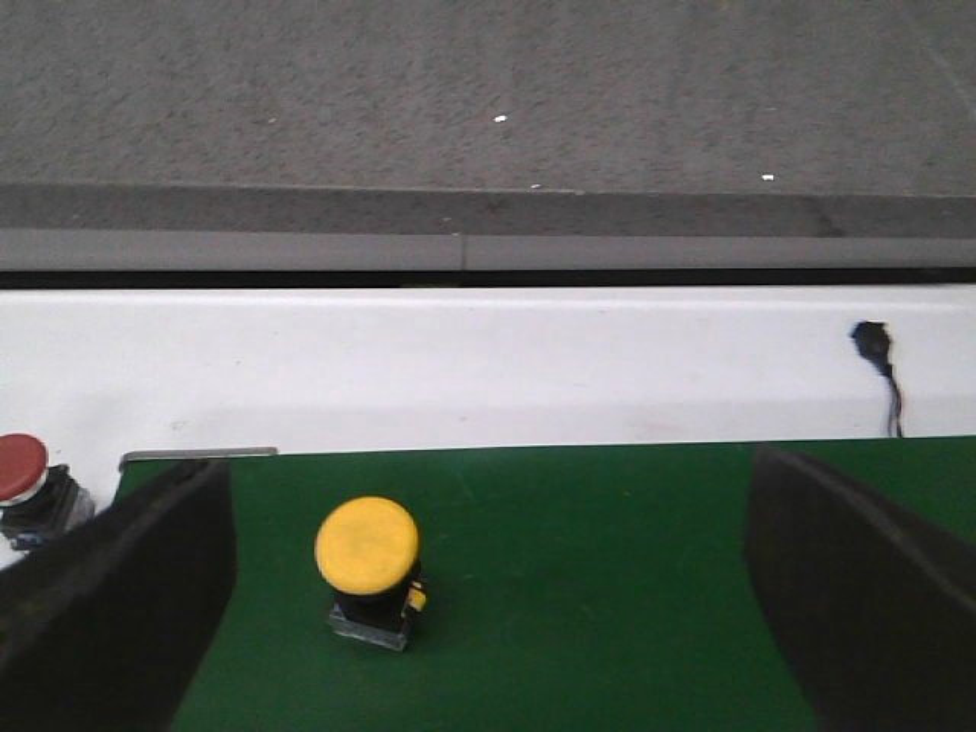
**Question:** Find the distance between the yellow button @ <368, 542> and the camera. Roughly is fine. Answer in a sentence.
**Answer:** In camera coordinates, the yellow button @ <368, 542> has a depth of 28 cm.

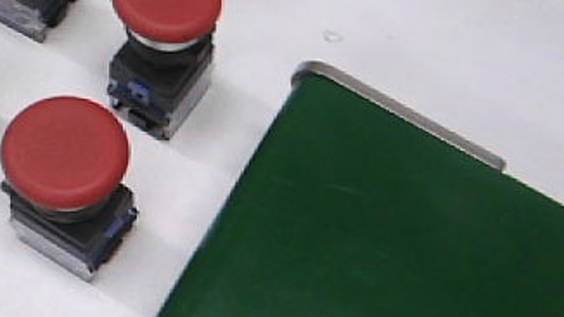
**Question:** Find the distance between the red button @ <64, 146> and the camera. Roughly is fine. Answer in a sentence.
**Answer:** In camera coordinates, the red button @ <64, 146> has a depth of 26 cm.

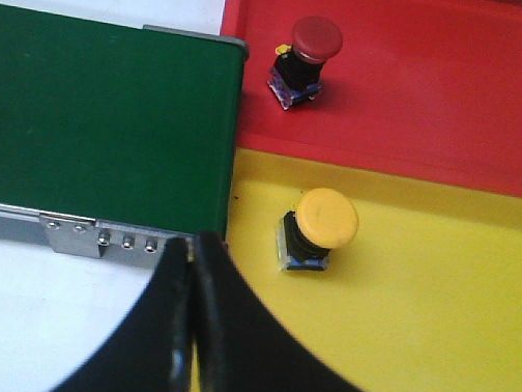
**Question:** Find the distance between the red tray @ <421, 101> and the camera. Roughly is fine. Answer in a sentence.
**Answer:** In camera coordinates, the red tray @ <421, 101> has a depth of 45 cm.

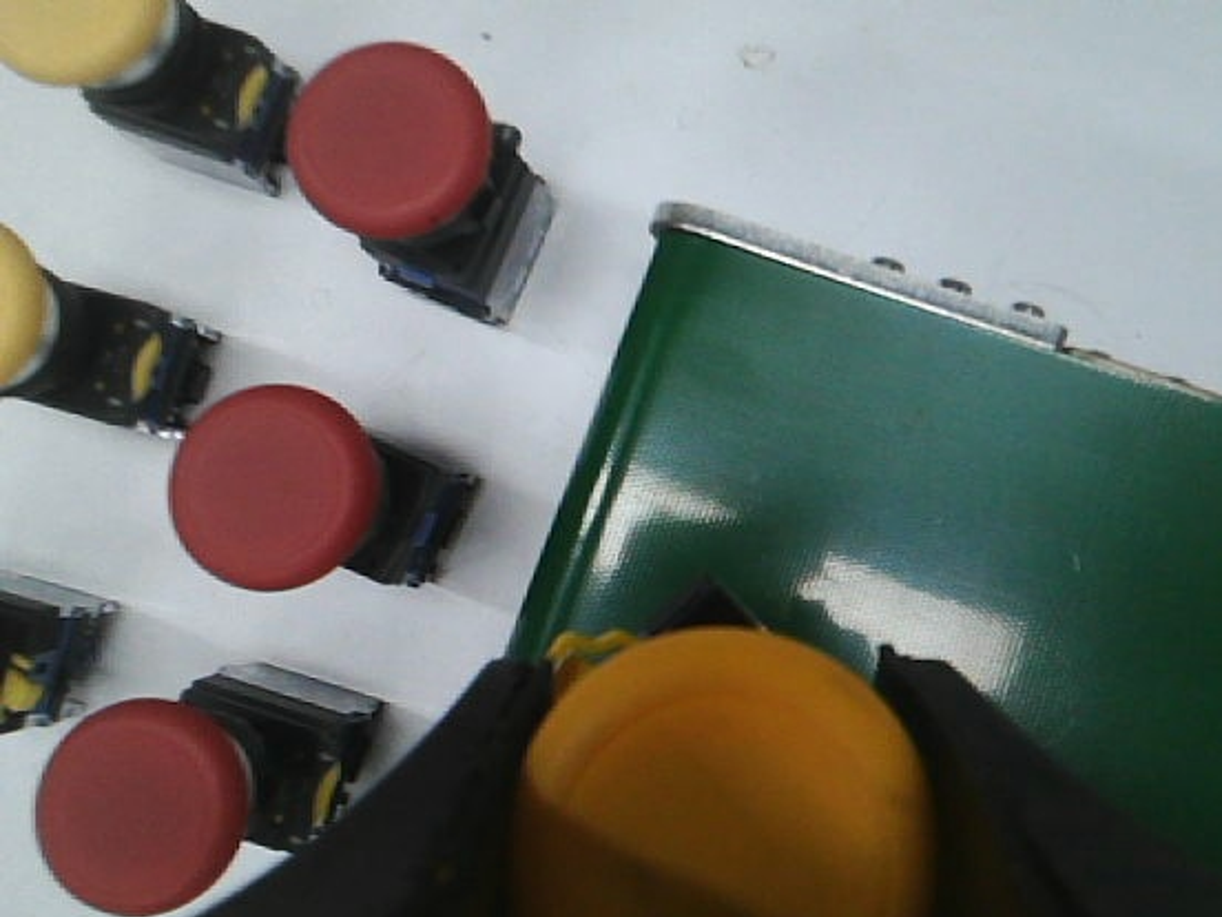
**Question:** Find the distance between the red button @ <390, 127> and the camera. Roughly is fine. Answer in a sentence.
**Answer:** In camera coordinates, the red button @ <390, 127> has a depth of 20 cm.

